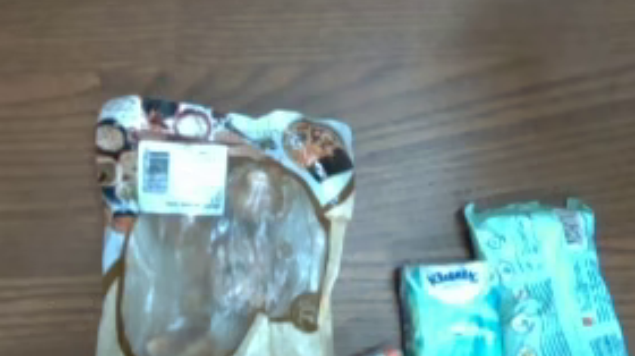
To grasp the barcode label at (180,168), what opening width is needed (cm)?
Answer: I'd estimate 5 cm.
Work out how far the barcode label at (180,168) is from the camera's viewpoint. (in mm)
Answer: The depth is 410 mm.
